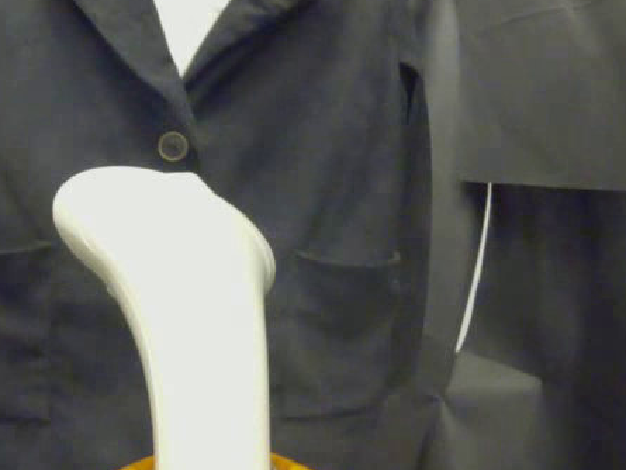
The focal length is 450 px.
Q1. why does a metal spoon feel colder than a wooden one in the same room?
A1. metal conducts heat away from your hand faster than wood does, so it feels colder even at the same temperature.

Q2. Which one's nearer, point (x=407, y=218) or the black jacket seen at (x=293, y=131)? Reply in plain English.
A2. The black jacket seen at (x=293, y=131) is nearer.

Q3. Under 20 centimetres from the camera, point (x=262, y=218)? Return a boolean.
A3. false

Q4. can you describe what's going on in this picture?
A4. a smooth, curved white object, maybe a handheld steamer, sticks up from the bottom in front of a dark buttoned garment with pockets. something white shows at the garment's open neck. there's more dark, sheet-like material on the right with a thin pale strip showing, and a bit of orange at the bottom edge.

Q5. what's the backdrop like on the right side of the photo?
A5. it's dark, sheet-like material with some folds and straight edges.

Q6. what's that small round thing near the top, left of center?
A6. it's a button on the front of the dark garment.

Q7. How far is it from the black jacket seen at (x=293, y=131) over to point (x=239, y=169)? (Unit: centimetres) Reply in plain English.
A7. Estimated: 5.4 centimetres.

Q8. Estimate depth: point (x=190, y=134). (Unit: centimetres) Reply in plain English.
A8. I'd say 29.7 centimetres.

